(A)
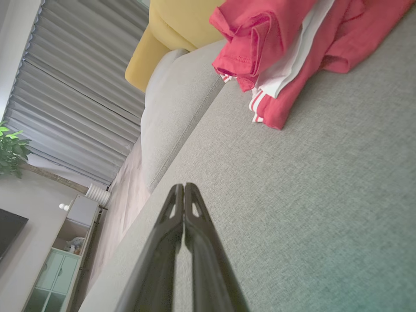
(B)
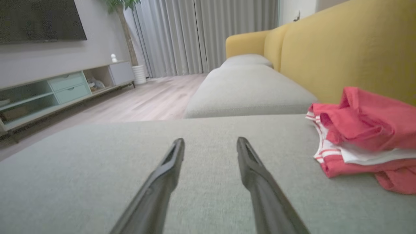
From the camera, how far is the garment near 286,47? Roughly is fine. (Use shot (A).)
roughly 180mm
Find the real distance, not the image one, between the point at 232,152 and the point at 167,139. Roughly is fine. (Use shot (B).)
roughly 150mm
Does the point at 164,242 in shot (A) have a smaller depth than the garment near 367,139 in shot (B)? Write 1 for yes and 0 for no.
1
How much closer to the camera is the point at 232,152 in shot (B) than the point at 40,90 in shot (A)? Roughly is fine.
2811mm
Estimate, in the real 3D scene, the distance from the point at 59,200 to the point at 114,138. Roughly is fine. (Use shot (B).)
roughly 177mm
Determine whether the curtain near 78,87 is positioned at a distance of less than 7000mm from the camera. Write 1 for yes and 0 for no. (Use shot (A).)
1
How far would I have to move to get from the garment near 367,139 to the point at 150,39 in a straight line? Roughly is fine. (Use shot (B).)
roughly 4220mm
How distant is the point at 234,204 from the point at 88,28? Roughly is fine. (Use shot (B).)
roughly 3335mm
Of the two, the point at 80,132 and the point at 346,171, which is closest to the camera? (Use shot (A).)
the point at 346,171
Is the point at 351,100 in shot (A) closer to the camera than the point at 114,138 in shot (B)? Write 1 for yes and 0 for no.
1
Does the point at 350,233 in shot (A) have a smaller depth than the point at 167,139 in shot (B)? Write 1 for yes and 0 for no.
1
